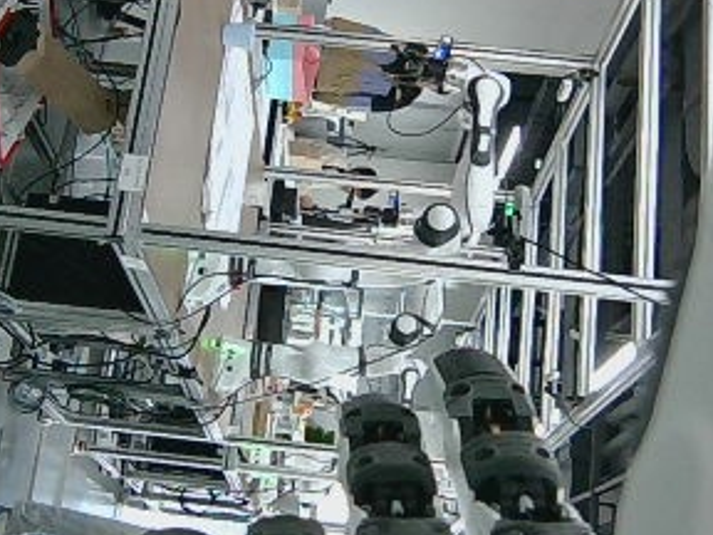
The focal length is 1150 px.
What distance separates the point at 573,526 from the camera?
200 mm

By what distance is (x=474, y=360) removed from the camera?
0.25 metres

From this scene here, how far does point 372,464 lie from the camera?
0.20 m

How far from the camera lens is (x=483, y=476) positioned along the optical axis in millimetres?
203
